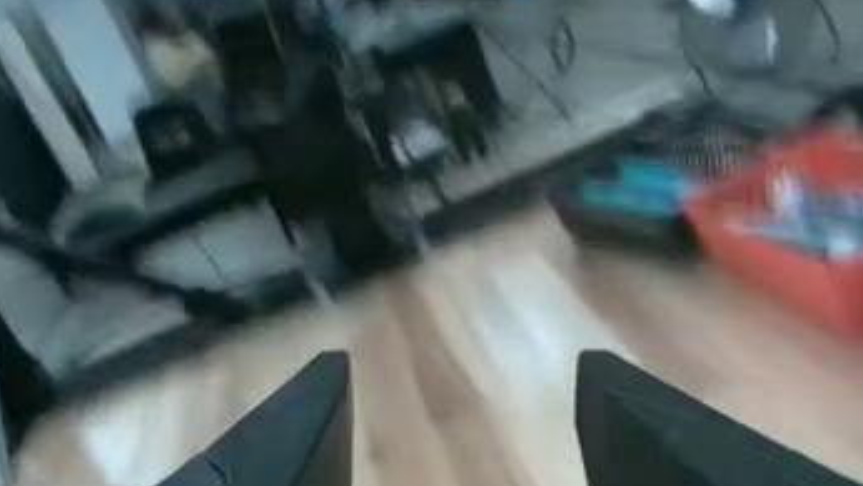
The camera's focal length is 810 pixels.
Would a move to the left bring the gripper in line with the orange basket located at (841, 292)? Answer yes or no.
No

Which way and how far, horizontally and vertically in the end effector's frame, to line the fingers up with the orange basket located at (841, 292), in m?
It's 0.219 m right and 0.114 m down in the gripper's frame.

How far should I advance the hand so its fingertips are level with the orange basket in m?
Around 0.277 m to go.

